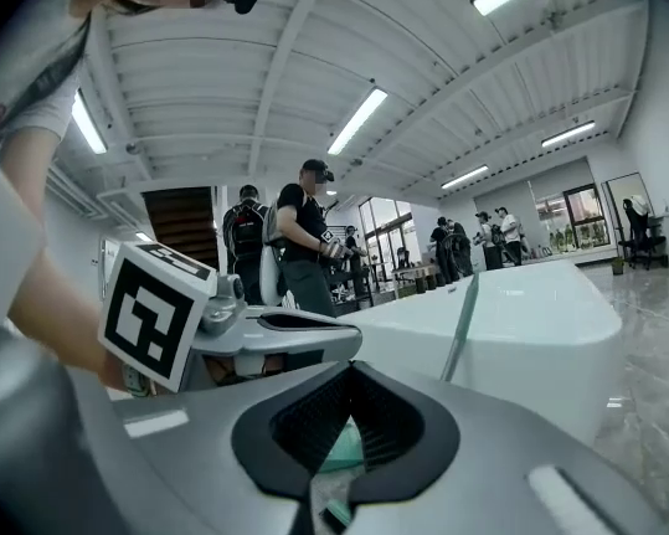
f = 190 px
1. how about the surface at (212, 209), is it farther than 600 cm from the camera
Nope
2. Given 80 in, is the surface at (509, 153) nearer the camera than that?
Nope
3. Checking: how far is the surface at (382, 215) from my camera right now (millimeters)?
4647 mm
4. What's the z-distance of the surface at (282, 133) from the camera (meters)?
2.322 m
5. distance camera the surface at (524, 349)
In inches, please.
6.6 in
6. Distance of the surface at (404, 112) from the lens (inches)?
81.3 in
